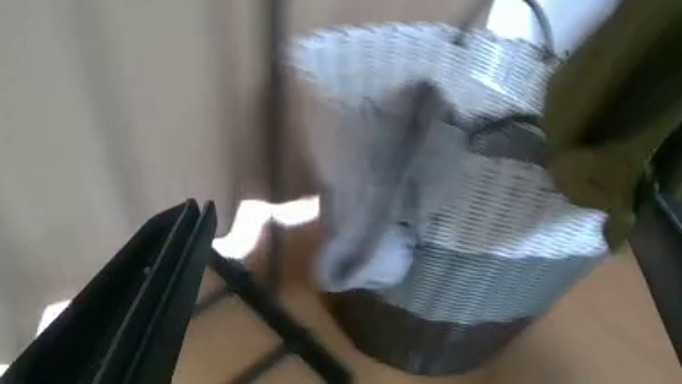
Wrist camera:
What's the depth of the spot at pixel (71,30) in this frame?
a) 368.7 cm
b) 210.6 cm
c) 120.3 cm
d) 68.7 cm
d
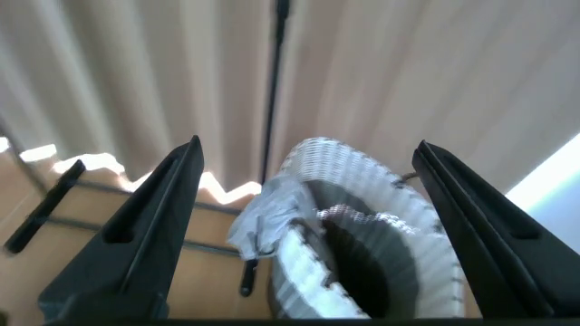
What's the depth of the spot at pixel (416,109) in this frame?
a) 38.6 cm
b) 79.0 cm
b
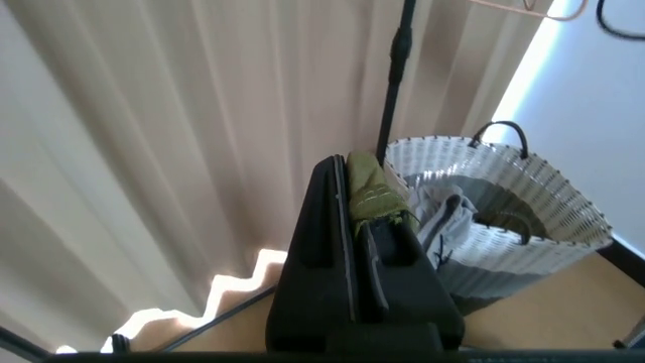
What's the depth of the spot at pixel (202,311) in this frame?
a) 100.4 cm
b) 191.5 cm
a
